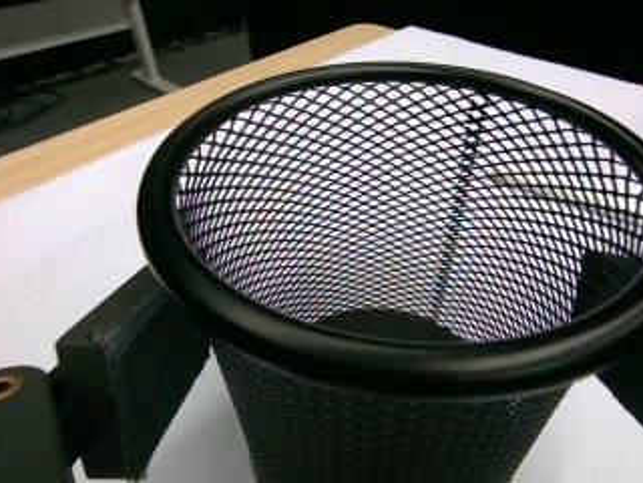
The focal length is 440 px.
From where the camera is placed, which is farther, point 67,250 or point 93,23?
point 93,23

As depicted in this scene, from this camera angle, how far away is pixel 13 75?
1.934 m

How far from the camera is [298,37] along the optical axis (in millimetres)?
1277

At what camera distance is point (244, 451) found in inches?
6.66

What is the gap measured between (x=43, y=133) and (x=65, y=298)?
5.789 ft

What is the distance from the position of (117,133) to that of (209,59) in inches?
81.06

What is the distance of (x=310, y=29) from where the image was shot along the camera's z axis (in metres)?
1.212

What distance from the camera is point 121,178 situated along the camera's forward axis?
0.996 ft

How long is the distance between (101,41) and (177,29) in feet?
1.280

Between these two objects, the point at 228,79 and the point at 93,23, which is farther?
the point at 93,23

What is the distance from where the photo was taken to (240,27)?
2545 millimetres

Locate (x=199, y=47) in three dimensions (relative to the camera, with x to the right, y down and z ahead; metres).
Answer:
(-0.633, -1.017, 2.333)

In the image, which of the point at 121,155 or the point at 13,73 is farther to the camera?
the point at 13,73

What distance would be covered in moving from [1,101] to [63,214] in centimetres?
205.0

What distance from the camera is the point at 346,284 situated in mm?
165

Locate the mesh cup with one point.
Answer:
[410,232]

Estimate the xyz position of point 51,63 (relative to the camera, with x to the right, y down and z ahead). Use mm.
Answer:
(-1191, -787, 2011)

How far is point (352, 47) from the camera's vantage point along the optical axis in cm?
49.9
